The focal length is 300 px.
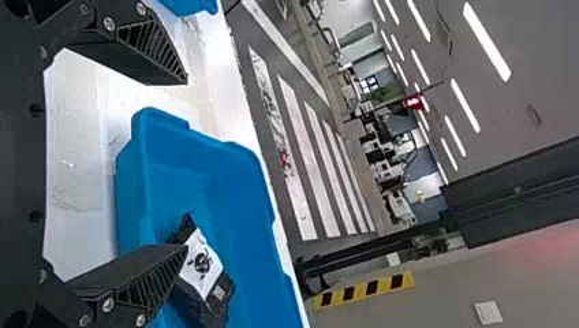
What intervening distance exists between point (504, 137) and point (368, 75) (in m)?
3.533

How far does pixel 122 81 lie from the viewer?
395mm

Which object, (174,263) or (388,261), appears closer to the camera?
(174,263)

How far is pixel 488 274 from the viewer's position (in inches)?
76.74

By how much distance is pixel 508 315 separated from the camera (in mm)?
1861

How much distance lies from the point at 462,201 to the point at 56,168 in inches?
63.92

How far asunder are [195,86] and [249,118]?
18.5cm

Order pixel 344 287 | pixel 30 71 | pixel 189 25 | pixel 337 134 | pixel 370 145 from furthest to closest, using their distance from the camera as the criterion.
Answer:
pixel 370 145
pixel 337 134
pixel 344 287
pixel 189 25
pixel 30 71

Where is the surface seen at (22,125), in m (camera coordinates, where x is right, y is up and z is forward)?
(-0.075, 0.010, 0.081)

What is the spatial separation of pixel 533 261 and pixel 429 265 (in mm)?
621

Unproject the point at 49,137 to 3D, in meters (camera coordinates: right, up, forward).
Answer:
(-0.235, 0.024, 0.283)

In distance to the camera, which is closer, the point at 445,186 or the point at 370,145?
the point at 445,186

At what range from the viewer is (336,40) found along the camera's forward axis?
22.751 feet

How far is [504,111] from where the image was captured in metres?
4.344

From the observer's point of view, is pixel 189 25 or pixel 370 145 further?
pixel 370 145

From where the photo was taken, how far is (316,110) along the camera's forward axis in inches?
212.34

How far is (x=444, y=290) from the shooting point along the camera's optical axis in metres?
2.032

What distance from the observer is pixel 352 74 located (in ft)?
23.863

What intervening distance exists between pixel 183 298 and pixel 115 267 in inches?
9.10

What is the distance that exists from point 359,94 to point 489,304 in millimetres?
6127

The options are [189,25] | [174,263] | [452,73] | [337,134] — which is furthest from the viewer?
[337,134]

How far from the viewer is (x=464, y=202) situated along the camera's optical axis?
1.472 meters

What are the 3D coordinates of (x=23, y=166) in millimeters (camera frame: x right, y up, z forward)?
(-75, -1, 81)
